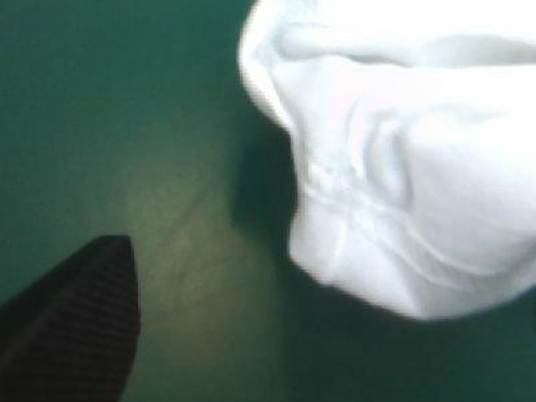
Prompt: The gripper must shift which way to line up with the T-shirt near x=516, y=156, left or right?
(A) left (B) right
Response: B

